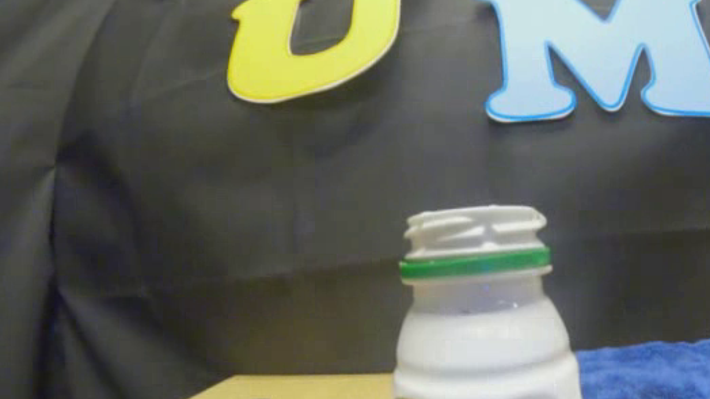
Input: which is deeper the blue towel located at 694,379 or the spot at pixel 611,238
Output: spot at pixel 611,238
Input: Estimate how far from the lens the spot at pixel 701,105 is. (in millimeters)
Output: 462
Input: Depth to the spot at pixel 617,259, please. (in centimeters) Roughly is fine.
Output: 48
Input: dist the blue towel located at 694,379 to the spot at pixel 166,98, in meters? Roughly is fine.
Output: 0.94
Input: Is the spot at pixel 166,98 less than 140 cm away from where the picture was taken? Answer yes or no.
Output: Yes.
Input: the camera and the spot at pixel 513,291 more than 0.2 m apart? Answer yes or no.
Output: No.
